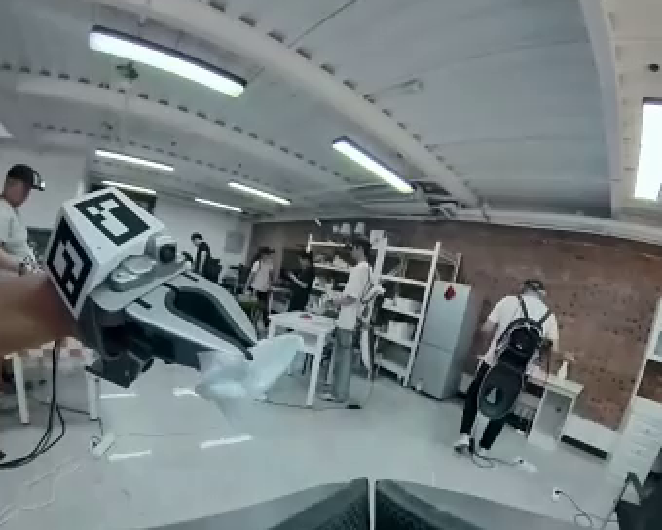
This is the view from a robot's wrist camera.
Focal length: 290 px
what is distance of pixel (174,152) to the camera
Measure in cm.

480 cm

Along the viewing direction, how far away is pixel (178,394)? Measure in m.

2.24 m

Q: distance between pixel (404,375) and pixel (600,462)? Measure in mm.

2585 mm

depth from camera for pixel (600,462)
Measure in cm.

182 cm

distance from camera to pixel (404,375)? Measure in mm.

3572 mm

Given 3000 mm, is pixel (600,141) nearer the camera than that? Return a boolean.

true

